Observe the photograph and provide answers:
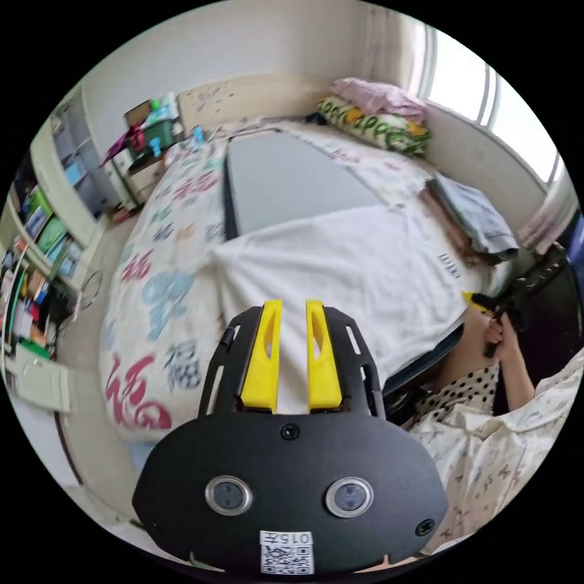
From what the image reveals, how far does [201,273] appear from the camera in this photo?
0.61 metres

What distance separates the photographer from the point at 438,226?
2.514 feet

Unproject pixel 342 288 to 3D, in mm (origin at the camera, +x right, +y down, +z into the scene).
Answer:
(148, -32, 515)

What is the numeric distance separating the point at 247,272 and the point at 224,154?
1.58 metres

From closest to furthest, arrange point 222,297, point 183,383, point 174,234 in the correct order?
point 183,383, point 222,297, point 174,234

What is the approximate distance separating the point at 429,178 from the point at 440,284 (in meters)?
1.55

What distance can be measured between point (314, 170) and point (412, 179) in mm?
928

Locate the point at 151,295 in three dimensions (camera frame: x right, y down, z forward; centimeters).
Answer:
(-59.6, -1.2, 56.9)

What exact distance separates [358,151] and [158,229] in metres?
1.83

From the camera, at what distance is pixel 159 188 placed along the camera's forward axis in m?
1.02

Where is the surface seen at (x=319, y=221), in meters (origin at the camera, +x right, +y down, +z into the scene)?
(0.094, -0.287, 0.599)

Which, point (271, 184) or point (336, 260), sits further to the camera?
point (271, 184)

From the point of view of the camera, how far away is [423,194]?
0.91 m

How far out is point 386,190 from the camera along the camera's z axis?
2.900ft

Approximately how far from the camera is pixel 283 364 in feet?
1.46

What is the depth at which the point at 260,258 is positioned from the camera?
0.55 metres

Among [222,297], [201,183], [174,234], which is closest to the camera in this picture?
[222,297]

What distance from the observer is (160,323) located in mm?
520

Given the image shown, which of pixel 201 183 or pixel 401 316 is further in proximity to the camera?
pixel 201 183

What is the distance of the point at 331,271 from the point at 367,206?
0.50m

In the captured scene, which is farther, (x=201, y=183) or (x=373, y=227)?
(x=201, y=183)

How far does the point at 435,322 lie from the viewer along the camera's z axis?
485 mm

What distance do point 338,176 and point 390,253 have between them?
679 millimetres
